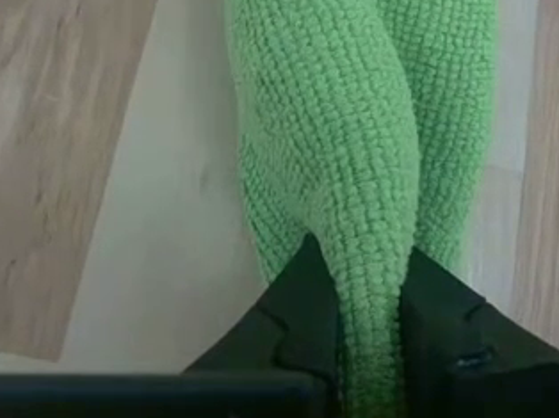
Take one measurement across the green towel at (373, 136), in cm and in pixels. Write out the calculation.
True span ≈ 5.0 cm
Opposite edges: (241, 136), (488, 136)
Span in pixels = 488 - 241 = 247 px
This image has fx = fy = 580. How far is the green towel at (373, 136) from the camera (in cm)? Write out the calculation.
Distance = focal length * true span / span in pixels = 580 * 5.0 / 247 = 11.7 cm
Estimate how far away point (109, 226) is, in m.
0.111
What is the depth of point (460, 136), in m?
0.114
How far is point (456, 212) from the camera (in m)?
0.113
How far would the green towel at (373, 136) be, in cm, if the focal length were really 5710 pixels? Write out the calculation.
Distance = focal length * true span / span in pixels = 5710 * 5.0 / 247 = 115.6 cm
